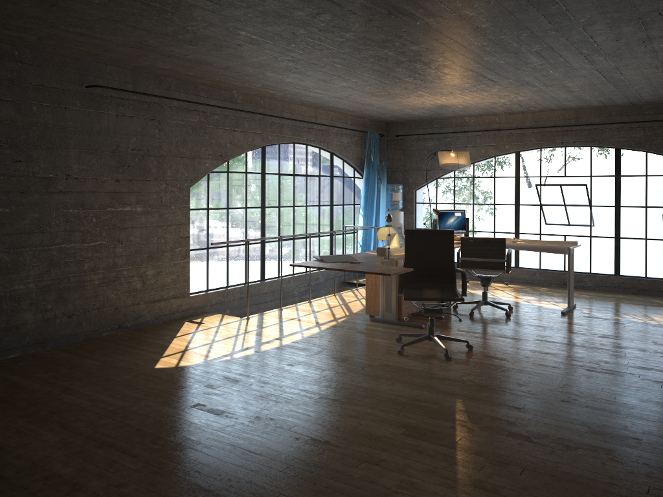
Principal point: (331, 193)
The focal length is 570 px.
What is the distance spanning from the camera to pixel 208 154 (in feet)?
20.9

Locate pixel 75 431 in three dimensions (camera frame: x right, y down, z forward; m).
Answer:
(-1.43, 1.33, 3.18)

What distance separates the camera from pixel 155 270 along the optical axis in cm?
578

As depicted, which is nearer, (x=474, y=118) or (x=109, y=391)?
(x=109, y=391)

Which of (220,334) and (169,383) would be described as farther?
(220,334)

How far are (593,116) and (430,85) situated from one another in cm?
303

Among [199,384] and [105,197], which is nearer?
[199,384]

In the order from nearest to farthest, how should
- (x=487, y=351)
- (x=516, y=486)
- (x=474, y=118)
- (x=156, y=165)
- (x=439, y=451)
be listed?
1. (x=516, y=486)
2. (x=439, y=451)
3. (x=487, y=351)
4. (x=156, y=165)
5. (x=474, y=118)

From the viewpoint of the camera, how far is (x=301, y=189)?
39819 millimetres

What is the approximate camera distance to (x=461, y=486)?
262 centimetres

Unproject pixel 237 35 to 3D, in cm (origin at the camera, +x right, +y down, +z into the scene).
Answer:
(-71, -118, 428)

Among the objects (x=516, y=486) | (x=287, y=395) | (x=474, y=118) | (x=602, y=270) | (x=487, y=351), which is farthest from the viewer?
(x=602, y=270)

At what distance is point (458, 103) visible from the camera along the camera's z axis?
7.50m

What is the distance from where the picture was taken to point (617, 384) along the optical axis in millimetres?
4026

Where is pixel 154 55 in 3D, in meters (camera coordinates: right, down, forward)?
(-1.53, -1.19, 4.95)

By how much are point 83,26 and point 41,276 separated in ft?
7.02

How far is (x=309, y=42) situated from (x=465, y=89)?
2.65 metres

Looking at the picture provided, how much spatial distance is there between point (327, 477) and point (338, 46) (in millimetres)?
3154

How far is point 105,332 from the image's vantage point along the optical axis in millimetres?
5311

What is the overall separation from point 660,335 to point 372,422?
3.55 m

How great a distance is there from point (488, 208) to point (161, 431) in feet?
99.7

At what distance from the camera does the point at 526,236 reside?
21.3 meters

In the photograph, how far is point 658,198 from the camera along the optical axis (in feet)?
58.5
